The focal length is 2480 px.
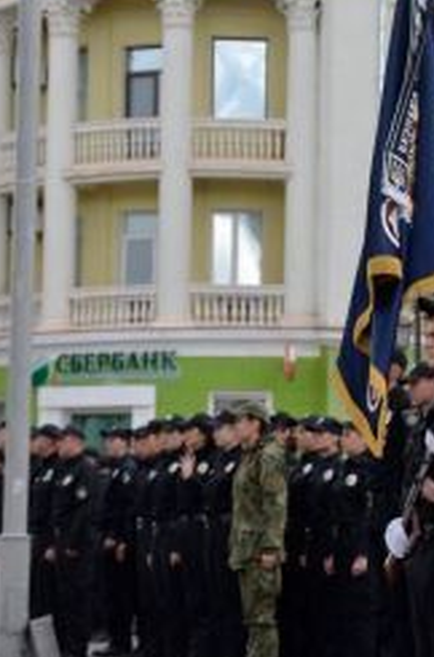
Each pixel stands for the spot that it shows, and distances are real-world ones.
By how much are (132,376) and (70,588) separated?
24764 millimetres

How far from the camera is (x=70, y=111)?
46174 mm

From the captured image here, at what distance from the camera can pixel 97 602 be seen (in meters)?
23.6

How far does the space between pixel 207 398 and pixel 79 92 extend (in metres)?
6.48

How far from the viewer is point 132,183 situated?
45.9m

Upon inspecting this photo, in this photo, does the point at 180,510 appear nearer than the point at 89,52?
Yes

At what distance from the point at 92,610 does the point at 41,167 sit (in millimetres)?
25174

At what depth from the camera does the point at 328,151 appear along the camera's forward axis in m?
44.5

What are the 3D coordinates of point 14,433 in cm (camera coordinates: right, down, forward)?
(-158, 81, 1945)

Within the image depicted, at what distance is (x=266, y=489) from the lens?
678 inches

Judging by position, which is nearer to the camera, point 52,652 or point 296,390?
point 52,652

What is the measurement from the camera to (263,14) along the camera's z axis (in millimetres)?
45659

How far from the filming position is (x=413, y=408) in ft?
48.0

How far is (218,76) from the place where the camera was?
45.5 meters

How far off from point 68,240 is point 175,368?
3.37m

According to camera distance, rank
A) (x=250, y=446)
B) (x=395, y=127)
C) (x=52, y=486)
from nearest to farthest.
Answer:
(x=395, y=127) < (x=250, y=446) < (x=52, y=486)

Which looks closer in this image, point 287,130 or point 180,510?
point 180,510

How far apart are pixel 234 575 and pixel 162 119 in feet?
91.7

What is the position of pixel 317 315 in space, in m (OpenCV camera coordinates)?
(1.82, -0.24, 44.87)

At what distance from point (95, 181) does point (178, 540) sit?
27498 mm

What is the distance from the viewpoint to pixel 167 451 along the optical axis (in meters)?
19.6

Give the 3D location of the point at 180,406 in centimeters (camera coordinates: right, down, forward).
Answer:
(-64, 138, 4444)

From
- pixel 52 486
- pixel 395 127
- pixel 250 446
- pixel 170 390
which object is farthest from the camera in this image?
pixel 170 390
